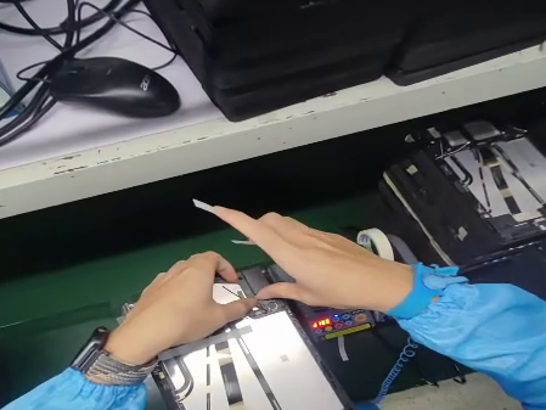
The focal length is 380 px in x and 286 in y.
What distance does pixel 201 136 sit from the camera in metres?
0.374

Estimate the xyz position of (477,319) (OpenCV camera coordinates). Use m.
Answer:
(0.152, 0.110, 0.273)

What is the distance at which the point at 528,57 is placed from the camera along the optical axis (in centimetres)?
42.6

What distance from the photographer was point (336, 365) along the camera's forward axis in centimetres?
61.1

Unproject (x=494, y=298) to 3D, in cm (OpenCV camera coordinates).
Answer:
(16.9, 9.4, 28.8)

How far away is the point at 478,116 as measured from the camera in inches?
24.73

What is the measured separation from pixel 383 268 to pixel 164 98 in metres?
0.280

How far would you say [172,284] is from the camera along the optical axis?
0.943 ft

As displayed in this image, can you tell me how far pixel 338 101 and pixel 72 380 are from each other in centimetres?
37.9

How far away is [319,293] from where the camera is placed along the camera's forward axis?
0.297 meters

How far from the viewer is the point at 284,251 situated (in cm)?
30.5

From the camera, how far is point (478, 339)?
0.275 metres

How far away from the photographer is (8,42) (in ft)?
1.529

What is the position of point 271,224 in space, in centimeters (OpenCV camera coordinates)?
(-0.1, 2.3, 32.3)
